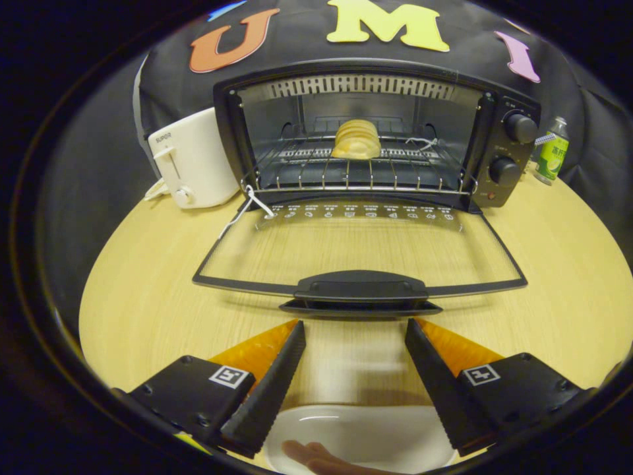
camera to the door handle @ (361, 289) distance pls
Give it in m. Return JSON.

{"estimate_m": 0.122}

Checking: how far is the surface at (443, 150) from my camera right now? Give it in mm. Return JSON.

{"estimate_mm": 226}

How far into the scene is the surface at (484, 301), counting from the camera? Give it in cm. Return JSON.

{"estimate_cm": 13.3}

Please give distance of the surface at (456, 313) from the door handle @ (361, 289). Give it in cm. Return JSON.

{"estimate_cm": 8.8}

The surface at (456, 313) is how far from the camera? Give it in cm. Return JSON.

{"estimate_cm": 13.2}

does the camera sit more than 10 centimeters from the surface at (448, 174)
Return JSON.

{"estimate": true}

